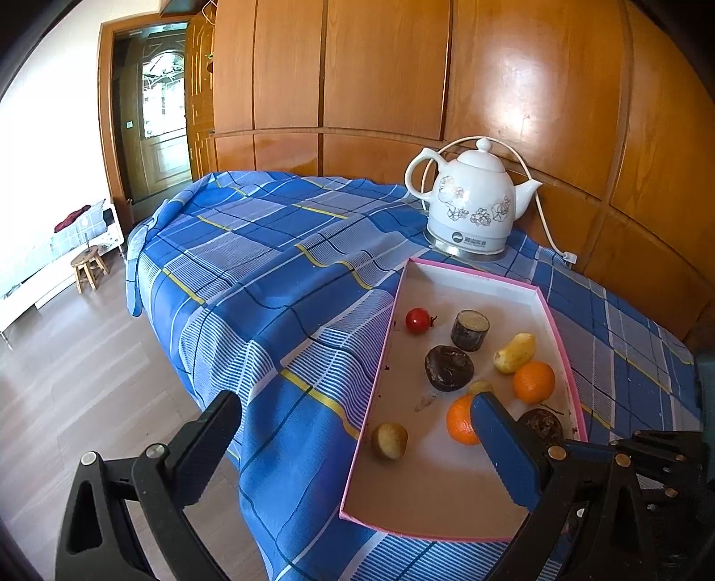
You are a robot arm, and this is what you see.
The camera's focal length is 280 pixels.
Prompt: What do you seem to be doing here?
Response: I seem to be reaching into a shallow box to pick up or sort the items in it.

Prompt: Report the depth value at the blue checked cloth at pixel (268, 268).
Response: 33.7 centimetres

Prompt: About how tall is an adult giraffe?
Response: About 5 metres.

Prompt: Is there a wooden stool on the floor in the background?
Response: Yes, on the left.

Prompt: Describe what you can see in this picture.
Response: A black gripper is over a shallow pink-edged box of fruit and other small items on a blue checked cloth, with a white floral kettle and wooden panels behind.

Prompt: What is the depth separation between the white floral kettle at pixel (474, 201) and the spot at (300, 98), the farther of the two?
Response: 29.1 centimetres

